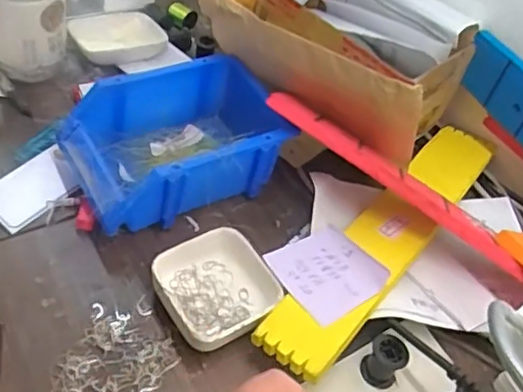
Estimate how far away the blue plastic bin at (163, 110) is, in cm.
53.4
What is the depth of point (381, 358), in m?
0.43
